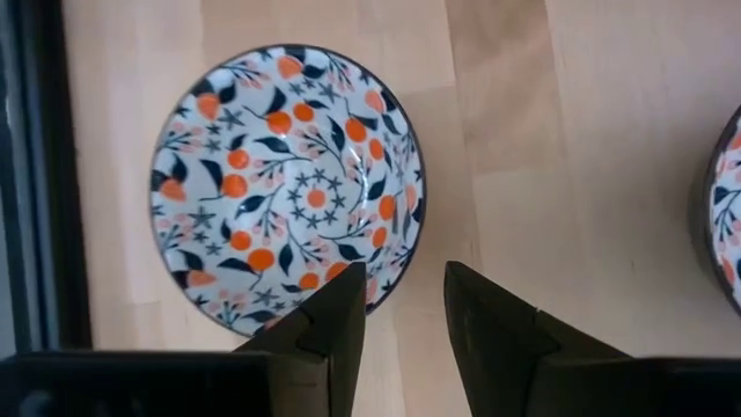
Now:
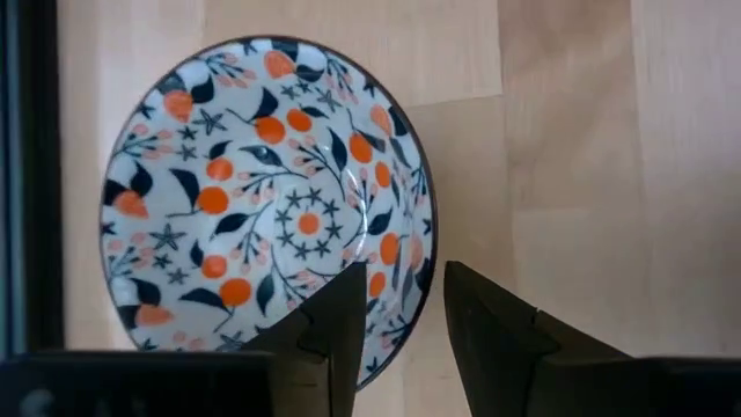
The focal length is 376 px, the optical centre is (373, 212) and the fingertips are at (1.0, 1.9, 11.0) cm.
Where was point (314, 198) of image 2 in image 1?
[319, 177]
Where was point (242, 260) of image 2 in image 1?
[263, 233]
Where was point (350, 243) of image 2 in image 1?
[353, 210]
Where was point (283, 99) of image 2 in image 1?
[290, 95]
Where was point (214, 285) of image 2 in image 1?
[243, 255]
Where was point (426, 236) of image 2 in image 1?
[418, 183]
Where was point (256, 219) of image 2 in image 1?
[271, 199]
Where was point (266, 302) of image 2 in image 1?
[288, 266]
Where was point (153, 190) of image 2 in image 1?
[188, 178]
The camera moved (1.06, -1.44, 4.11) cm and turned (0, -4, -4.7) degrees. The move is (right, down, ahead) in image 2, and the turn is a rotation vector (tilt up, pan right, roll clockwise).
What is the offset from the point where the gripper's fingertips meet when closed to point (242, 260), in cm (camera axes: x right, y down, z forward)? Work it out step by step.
In image 1: (263, 233)
Lens distortion: small
With the camera's turn undone = (263, 233) rotated by (0, 4, 4.7) degrees = (290, 225)
Shift in x = 290 - 242 = 48 px
Pixels from centre = 290 - 373 = -83 px
Depth = (focal length · move right - pixels from centre · move ahead) / shift = (376 · 1.06 - (-83) · 4.11) / 48 = (398.56 - (-341.13)) / 48 = 739.69 / 48 = 15.4 cm
Right of the camera = (x - centre x) · depth / focal length = (242 - 373) · 15.4 / 376 = -5.4 cm
Down from the camera = (y - centre y) · depth / focal length = (260 - 212) · 15.4 / 376 = 2.0 cm
From the fingertips = (right, down, depth) - fingertips = (-5.4, 2.0, 15.4) - (1.0, 1.9, 11.0) = (-6.4, 0.1, 4.4) cm
Is that point where the fingertips would close? no
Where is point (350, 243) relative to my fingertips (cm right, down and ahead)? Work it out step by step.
In image 1: (353, 210)
Lens distortion: small
With the camera's turn undone = (353, 210) rotated by (0, 4, 4.7) degrees = (379, 209)
Shift in y = 209 - 243 = -34 px
Pixels from centre = 209 - 212 = -3 px
Depth = (focal length · move down - pixels from centre · move ahead) / shift = (376 · (-1.44) - (-3) · 4.11) / (-34) = (-541.44 - (-12.33)) / (-34) = -529.11 / (-34) = 15.6 cm
Right of the camera = (x - centre x) · depth / focal length = (350 - 373) · 15.6 / 376 = -1.0 cm
Down from the camera = (y - centre y) · depth / focal length = (243 - 212) · 15.6 / 376 = 1.3 cm
From the fingertips = (right, down, depth) - fingertips = (-1.0, 1.3, 15.6) - (1.0, 1.9, 11.0) = (-2.0, -0.6, 4.6) cm
Is that point where the fingertips would close? no
